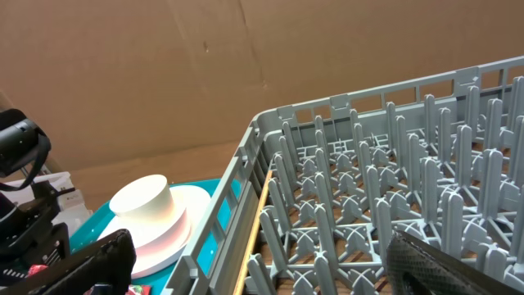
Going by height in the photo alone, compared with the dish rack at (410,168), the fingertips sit lower.
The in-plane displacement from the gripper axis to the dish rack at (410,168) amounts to 18 centimeters to the right and 9 centimeters down.
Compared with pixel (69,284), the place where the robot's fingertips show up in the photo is higher.
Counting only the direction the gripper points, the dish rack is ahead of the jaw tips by 21 centimeters.
